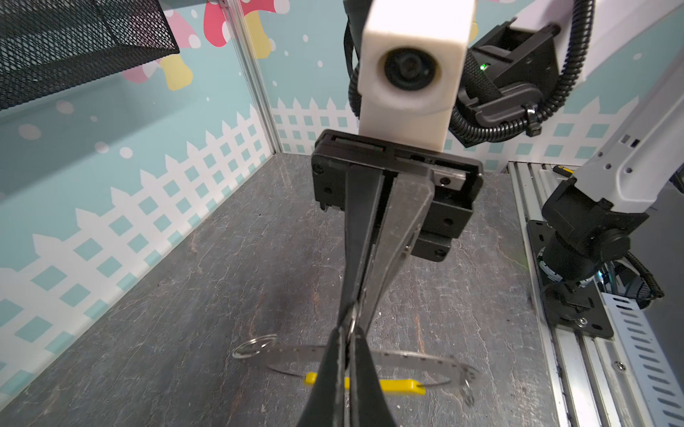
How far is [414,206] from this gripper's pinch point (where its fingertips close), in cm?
6.7

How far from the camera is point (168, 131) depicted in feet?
1.783

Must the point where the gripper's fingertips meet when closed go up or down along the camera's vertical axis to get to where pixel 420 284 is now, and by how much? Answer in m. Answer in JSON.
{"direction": "down", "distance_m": 0.074}

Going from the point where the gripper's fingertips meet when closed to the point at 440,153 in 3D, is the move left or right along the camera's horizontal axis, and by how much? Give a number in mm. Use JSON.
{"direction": "right", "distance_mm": 56}

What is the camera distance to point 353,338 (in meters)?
0.085

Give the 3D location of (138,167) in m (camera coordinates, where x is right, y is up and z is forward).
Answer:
(-0.437, 0.075, 0.501)

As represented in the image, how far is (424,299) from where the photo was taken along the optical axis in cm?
38.7

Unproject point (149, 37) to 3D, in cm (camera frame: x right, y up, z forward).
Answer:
(-31.5, 25.1, 38.1)

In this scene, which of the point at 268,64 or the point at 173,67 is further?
the point at 268,64

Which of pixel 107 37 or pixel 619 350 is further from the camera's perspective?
pixel 107 37

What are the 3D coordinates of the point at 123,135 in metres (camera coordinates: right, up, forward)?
(-0.440, 0.131, 0.471)

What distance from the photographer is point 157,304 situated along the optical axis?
1.450ft

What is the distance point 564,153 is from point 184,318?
34.56 inches

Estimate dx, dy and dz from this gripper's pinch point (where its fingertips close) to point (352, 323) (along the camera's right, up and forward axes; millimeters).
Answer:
(3, 7, 3)

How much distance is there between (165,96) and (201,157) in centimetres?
14.6

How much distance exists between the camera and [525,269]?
1.324 feet

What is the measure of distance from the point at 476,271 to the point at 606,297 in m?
0.173

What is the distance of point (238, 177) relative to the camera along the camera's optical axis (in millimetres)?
749

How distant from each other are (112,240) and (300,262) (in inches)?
14.87

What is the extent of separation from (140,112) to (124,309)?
0.363 metres

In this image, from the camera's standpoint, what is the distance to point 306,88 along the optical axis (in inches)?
27.59

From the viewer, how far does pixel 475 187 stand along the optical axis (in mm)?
134

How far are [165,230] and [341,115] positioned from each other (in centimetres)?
53.6

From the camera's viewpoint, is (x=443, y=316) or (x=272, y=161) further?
(x=272, y=161)

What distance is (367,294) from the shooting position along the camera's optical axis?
107mm

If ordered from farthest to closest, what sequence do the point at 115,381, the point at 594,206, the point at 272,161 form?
the point at 272,161 → the point at 115,381 → the point at 594,206

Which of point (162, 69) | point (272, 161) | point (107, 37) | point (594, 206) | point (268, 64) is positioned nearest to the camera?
point (594, 206)
